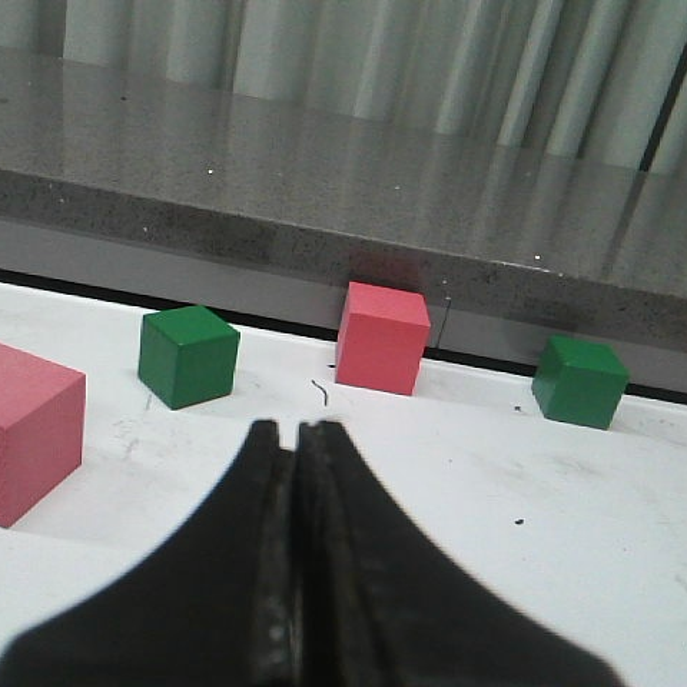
Input: Verify: width of the green cube @ 186,361 > 4 inches? Answer yes or no.
Output: No
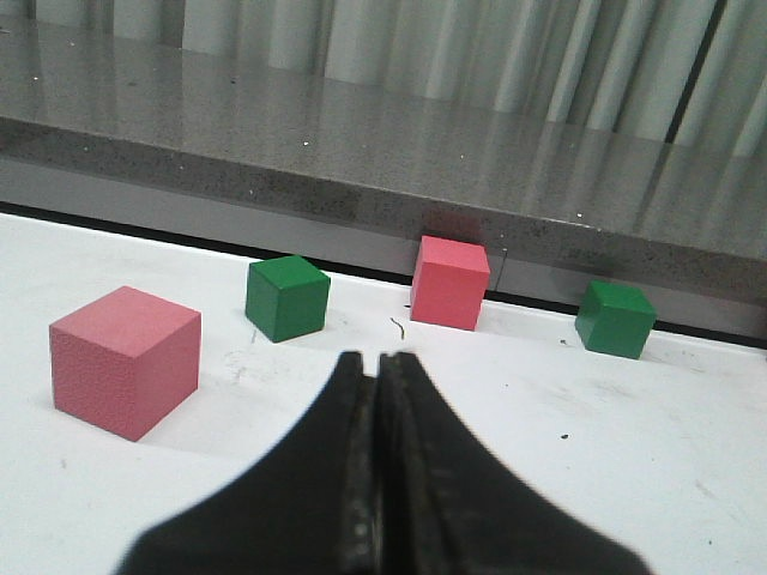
Input: Verify: width of the pink cube @ 126,350 > 2 inches? Answer yes or no.
Output: Yes
